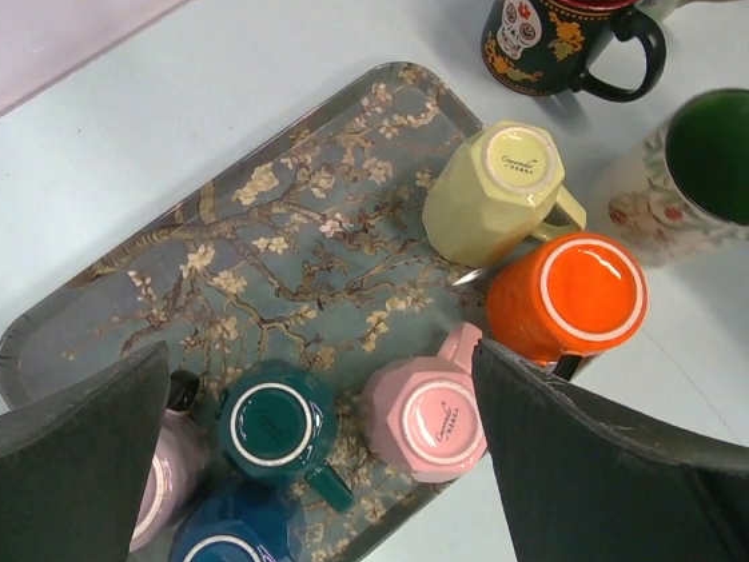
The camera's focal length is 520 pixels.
Input: In a horizontally flipped copy of this photo, which side of the orange mug at (572, 297) would the pink mug at (418, 401) be on: left or right?
Output: right
Input: If the robot finishes with the handle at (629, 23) and moves on to the pink mug at (418, 401), is its sideways motion in the image to the left or right?
Output: left
Input: Suppose a toss meant for the handle hit the teal mug at (278, 413) instead. Did it go wide to the right or left of the target, as seen by the camera?
Output: left
Input: Which way, right or left, should the orange mug at (572, 297) be pushed, as seen from the camera, to bring it to the middle of the picture?
Output: left
